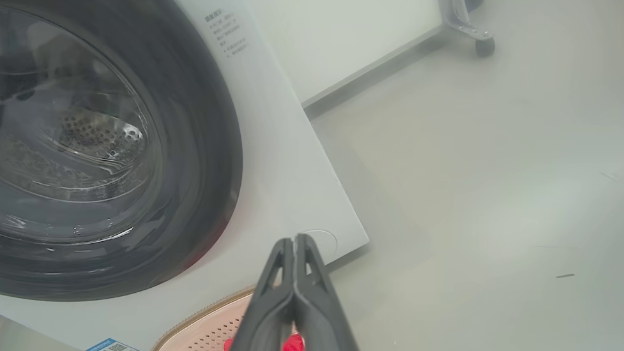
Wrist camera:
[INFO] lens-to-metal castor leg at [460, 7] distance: 0.98 m
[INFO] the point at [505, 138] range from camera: 0.65 m
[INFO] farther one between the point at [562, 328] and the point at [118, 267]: the point at [118, 267]
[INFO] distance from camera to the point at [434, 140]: 0.74 m
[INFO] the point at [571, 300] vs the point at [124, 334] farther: the point at [124, 334]
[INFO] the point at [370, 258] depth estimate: 0.59 m
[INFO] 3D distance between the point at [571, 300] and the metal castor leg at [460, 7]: 0.87 m
